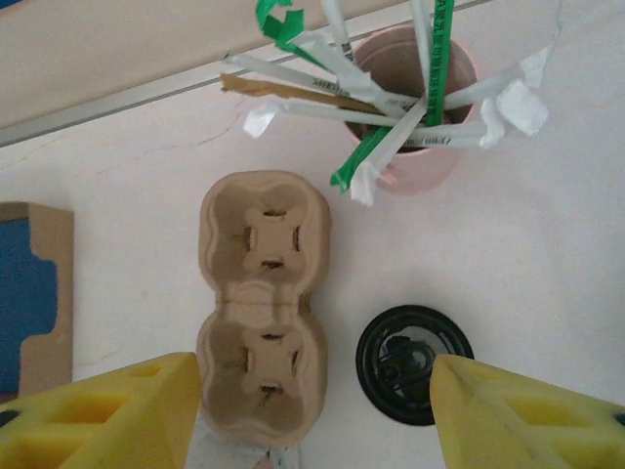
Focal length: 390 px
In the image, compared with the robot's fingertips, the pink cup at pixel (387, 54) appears higher.
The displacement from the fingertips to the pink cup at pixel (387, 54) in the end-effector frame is 5.3 cm right, 6.4 cm up and 24.7 cm forward.
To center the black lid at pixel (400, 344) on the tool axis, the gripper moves 7.2 cm right and 15.2 cm down.
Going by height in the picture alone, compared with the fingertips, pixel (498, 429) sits lower.
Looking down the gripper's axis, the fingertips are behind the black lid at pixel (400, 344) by 17.4 cm.
